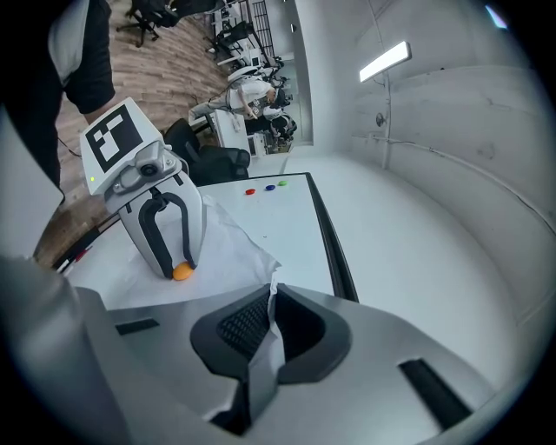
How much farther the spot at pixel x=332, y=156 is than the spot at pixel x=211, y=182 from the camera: 131.4 cm.
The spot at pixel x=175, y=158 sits 11.7 cm from the camera.
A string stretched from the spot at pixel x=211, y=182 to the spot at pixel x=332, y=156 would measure 261.0 cm.
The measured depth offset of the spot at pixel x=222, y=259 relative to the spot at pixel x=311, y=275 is 2.6 cm.
